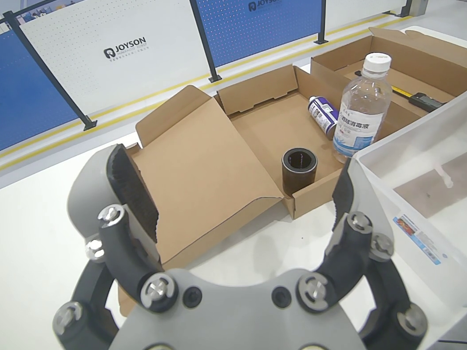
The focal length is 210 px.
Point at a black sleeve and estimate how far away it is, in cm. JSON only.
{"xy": [298, 169], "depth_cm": 29.8}
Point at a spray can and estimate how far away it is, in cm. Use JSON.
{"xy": [322, 114], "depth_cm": 41.9}
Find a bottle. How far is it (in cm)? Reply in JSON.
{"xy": [361, 108], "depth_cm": 28.8}
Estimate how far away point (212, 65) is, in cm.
242.5
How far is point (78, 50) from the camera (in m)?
1.890
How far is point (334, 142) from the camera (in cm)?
36.7
